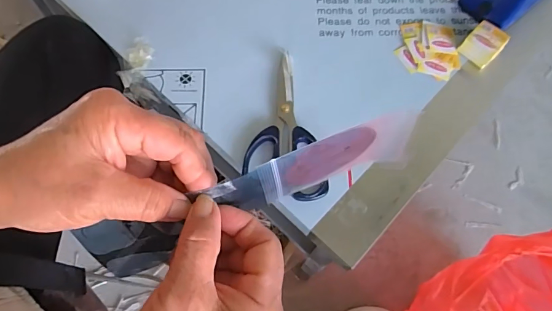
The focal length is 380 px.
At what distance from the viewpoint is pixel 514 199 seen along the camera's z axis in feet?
3.00

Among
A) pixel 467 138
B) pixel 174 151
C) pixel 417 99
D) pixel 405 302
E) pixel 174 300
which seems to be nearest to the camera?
pixel 174 300

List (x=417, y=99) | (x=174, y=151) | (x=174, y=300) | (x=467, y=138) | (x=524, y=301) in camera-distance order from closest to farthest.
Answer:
(x=174, y=300)
(x=174, y=151)
(x=417, y=99)
(x=524, y=301)
(x=467, y=138)

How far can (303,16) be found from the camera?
0.51 meters

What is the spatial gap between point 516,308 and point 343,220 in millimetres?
560

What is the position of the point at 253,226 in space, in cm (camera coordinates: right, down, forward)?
(-1.3, 4.2, 22.8)

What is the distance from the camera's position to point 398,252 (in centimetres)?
86.4

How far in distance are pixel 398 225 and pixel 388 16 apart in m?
0.53

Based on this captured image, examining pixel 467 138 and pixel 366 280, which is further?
pixel 467 138

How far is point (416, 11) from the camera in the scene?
52.1 centimetres

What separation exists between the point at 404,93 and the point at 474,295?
1.075 ft

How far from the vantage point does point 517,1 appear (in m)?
0.46

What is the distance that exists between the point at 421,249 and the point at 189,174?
0.78 metres

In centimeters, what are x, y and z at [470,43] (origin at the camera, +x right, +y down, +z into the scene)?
(24.5, -14.1, 48.1)

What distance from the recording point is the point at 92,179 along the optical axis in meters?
0.19

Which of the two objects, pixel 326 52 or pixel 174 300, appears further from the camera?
pixel 326 52

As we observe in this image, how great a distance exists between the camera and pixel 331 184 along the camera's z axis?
0.42 metres

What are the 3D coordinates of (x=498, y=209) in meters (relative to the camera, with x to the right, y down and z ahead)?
(0.522, 0.128, 0.896)

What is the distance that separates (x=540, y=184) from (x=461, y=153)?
209 millimetres

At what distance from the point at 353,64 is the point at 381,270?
534 millimetres

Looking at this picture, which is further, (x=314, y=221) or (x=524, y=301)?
(x=524, y=301)

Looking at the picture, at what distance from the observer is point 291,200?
1.343ft

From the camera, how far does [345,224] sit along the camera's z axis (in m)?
0.41
